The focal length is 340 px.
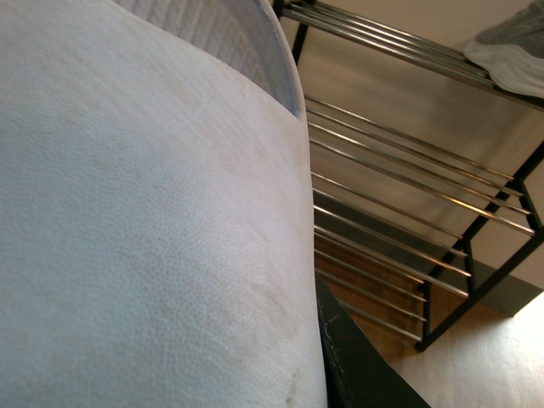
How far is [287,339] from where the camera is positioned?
6.6 cm

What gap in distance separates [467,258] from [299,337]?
2.465 feet

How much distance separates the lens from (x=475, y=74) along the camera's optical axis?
18.05 inches

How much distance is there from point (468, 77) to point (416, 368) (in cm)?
54.4

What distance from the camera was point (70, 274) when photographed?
0.183 feet

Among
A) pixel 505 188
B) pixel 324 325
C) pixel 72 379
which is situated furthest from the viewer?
pixel 505 188

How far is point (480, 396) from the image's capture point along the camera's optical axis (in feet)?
2.151

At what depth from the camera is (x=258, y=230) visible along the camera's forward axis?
0.065 metres

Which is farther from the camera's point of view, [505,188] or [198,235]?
[505,188]

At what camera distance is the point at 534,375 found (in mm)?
718

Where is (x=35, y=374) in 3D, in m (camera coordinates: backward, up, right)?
(-0.049, -0.025, -0.034)

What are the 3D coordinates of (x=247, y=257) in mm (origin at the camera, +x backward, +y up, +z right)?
(-62, -10, -4)

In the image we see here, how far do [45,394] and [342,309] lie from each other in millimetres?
55

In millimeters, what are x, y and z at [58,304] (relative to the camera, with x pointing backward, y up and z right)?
(-54, -16, -34)

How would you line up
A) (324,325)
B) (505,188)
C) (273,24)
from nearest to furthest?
(324,325) < (273,24) < (505,188)

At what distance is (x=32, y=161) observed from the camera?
59mm

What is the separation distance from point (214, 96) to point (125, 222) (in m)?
0.029

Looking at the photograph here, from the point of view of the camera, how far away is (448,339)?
0.738 meters

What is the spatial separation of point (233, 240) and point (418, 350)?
0.775m

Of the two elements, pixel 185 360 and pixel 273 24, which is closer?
pixel 185 360

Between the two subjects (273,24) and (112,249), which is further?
(273,24)

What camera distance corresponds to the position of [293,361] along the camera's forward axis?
61 millimetres
